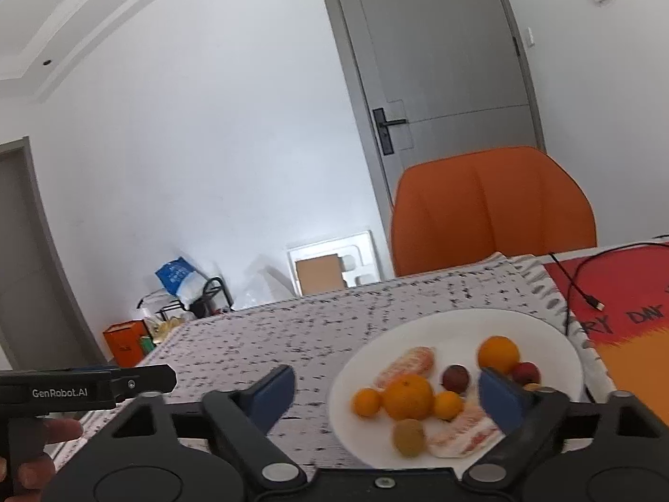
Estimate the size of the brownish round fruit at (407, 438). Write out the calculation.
Real size ≈ 2.4 cm
Opposite edges: (391, 440), (425, 436)
Size in the image = √((425 - 391)² + (440 - 436)²) = 34 px
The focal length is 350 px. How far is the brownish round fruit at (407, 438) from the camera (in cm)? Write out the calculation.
Depth = focal length · real size / size in the image = 350 · 2.4 / 34 = 24.7 cm
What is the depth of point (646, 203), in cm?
81.4
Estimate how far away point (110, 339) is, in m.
2.045
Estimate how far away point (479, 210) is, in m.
0.785
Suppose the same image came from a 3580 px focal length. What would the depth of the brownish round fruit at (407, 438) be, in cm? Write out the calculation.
Depth = focal length · real size / size in the image = 3580 · 2.4 / 34 = 252.7 cm
